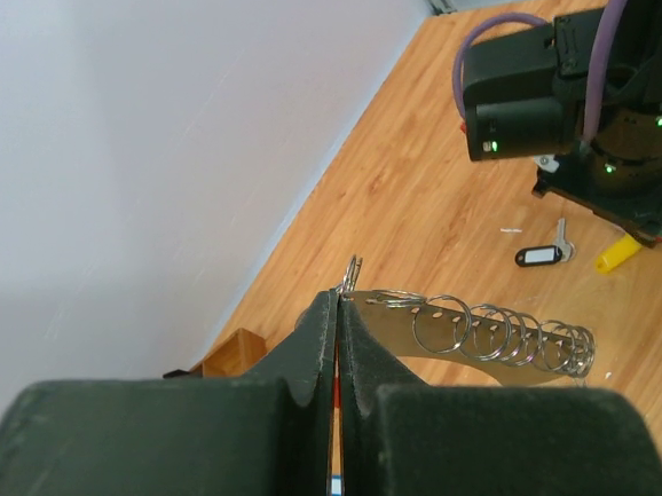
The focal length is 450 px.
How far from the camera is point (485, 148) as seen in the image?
0.867 ft

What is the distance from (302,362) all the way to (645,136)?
24.6cm

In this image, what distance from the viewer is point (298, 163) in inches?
32.08

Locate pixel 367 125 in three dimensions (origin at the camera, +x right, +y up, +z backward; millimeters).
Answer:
(66, 223, -814)

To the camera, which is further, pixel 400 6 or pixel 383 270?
pixel 400 6

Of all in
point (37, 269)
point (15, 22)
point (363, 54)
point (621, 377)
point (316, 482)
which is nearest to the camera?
point (316, 482)

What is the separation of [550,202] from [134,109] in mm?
574

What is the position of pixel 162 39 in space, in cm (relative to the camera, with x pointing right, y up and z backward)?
(-24.5, 30.2, -64.8)

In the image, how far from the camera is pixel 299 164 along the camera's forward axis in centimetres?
81.7

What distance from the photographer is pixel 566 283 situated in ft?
1.418

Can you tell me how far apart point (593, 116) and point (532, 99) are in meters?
0.033

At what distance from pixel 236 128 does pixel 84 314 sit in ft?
1.232

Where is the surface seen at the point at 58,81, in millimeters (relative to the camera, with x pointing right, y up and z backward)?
(-362, 221, -596)

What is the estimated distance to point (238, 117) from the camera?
737 millimetres

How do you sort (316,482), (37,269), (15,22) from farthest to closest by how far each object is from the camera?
(37,269), (15,22), (316,482)

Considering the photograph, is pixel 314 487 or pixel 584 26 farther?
pixel 584 26

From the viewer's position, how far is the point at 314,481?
0.062 metres

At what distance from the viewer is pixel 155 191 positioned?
698 mm

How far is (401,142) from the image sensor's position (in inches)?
28.30

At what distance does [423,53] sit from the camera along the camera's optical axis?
2.649ft

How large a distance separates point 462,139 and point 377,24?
13.50 inches

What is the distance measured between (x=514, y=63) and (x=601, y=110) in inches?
2.16

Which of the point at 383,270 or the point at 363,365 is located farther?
the point at 383,270
